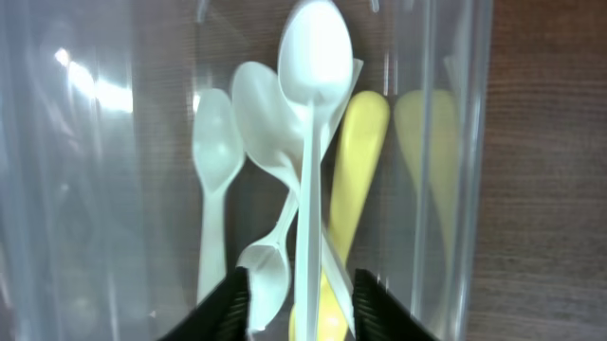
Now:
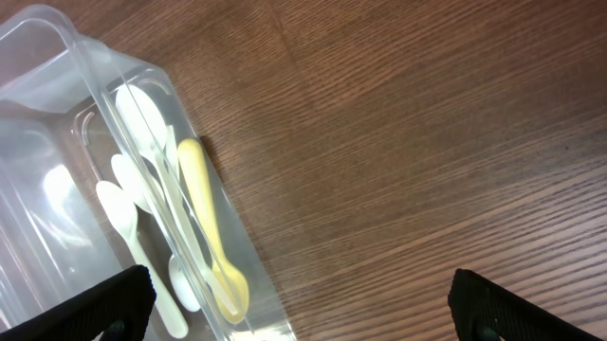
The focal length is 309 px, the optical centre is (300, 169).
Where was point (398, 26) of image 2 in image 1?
out of view
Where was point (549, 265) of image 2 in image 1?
out of view
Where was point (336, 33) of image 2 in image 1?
out of view
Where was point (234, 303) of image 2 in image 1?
out of view
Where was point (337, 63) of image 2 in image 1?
out of view
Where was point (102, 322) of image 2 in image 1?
on the gripper
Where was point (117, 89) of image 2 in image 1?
out of view
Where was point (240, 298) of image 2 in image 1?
out of view
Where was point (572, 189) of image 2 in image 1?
out of view
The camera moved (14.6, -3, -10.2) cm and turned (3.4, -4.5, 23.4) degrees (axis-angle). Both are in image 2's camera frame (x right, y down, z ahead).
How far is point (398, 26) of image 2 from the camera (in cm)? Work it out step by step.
Match in image 1: out of view, so can't triangulate
Estimated depth ≈ 22.1 cm
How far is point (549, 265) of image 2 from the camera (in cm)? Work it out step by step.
Match in image 1: out of view, so can't triangulate
Estimated depth ≈ 22.3 cm
